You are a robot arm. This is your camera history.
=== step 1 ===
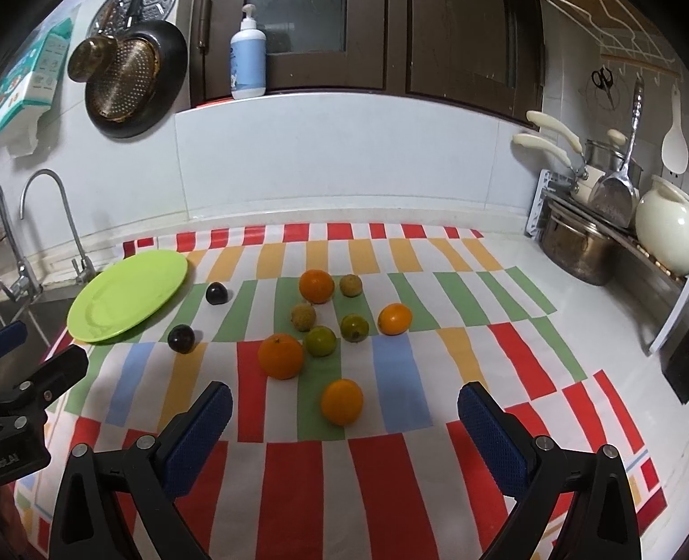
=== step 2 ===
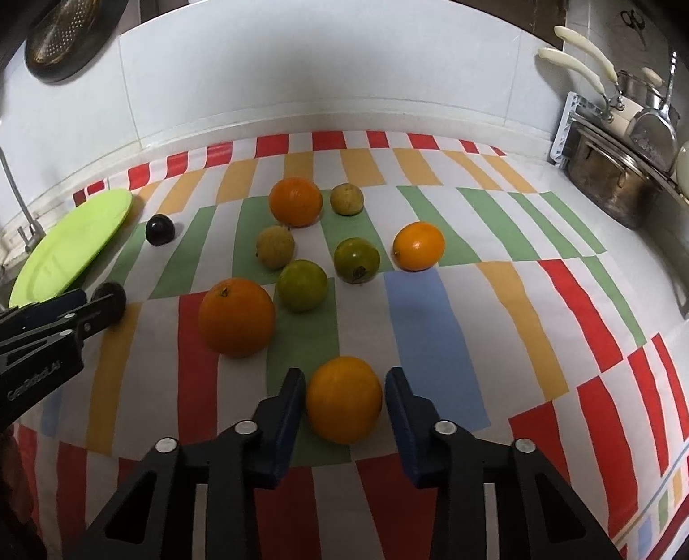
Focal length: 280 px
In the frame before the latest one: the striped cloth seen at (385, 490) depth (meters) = 0.147
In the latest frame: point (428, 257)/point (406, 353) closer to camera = point (406, 353)
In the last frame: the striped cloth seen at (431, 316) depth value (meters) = 0.157
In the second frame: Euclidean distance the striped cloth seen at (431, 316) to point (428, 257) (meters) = 0.038
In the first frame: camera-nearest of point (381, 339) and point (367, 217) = point (381, 339)
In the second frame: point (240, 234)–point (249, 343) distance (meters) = 0.113
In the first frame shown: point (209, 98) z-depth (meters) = 0.391
